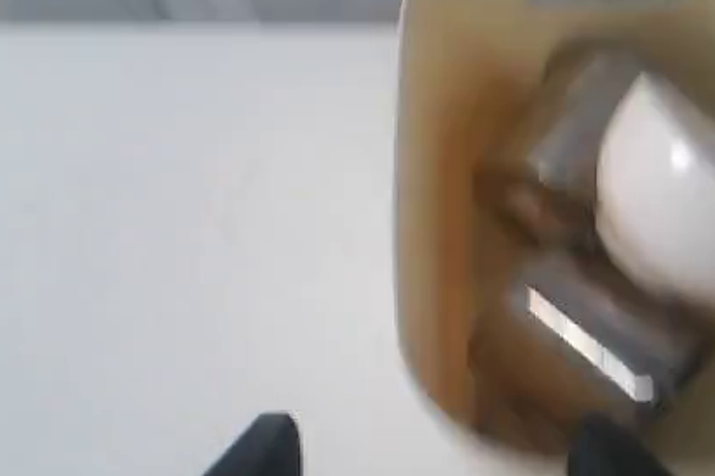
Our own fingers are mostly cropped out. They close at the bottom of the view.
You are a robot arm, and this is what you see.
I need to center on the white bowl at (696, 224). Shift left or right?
right
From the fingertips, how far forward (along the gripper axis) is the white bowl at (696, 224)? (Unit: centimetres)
19.3
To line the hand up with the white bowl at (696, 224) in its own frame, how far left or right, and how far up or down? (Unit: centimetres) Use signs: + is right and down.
9.7, 3.0
